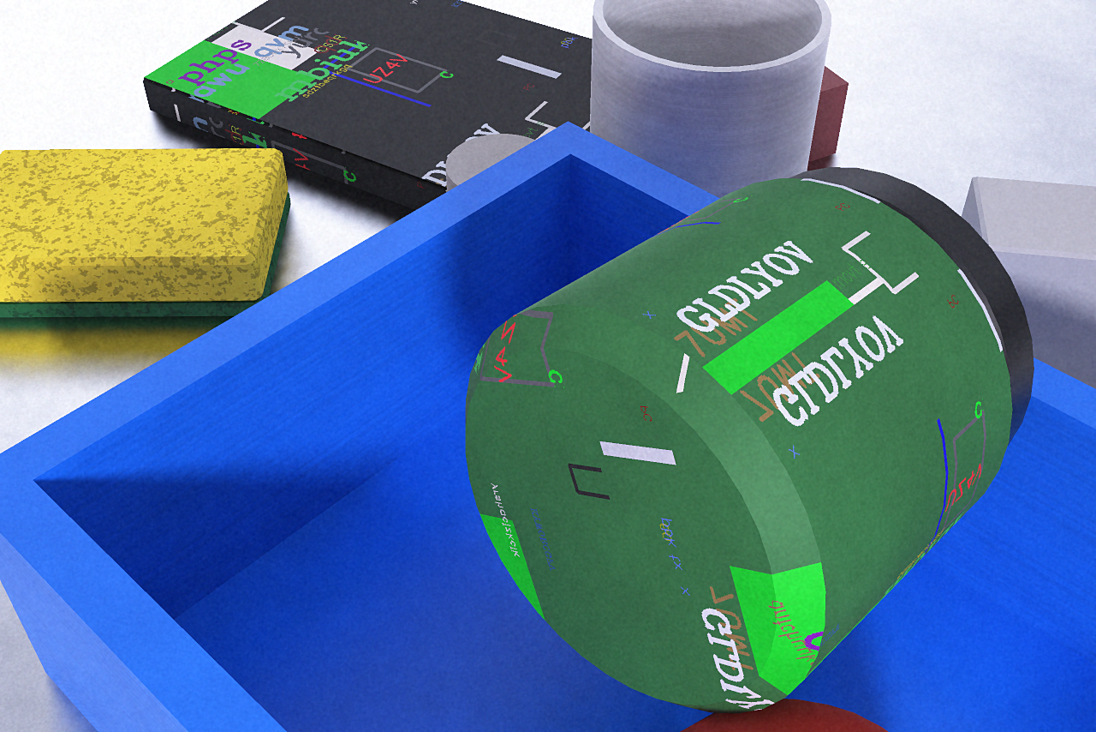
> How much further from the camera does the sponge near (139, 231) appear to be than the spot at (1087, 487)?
12.6 cm
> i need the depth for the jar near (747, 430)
20.8 cm
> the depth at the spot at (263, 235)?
42.7 cm
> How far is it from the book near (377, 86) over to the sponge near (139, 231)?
13.0 cm
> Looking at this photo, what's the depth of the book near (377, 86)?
51.0 cm
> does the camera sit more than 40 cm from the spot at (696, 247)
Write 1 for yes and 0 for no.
0
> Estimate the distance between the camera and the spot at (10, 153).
45.7 cm
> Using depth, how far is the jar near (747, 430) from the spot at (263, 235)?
26.1 cm
